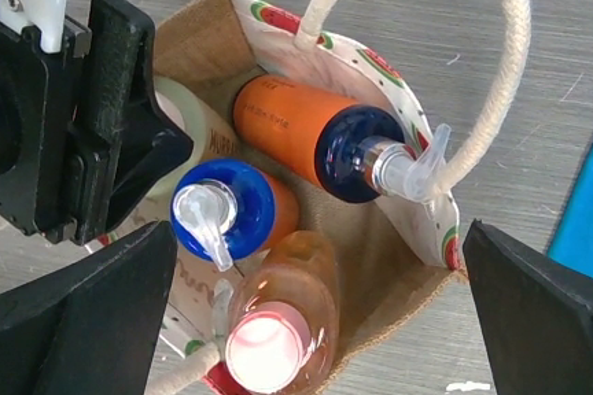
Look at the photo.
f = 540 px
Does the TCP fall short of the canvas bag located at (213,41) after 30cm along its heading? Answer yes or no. No.
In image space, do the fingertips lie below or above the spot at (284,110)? Below.
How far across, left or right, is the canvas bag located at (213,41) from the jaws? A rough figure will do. 6cm to the left.
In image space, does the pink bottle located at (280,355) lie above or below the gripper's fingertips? Below.
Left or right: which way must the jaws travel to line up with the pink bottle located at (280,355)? Left.
